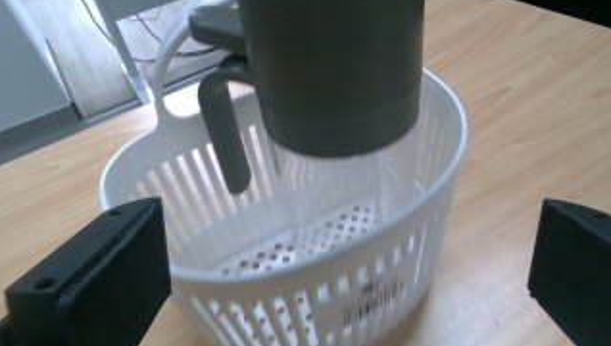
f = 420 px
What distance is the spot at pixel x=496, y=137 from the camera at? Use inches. 12.5 inches.
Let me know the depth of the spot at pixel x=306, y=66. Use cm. 12.8 centimeters.
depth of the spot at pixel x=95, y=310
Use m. 0.065 meters.
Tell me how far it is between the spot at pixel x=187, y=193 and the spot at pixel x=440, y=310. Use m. 0.153 meters.
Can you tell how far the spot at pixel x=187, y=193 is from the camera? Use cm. 23.3 centimeters.
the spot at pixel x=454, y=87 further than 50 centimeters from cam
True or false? False.
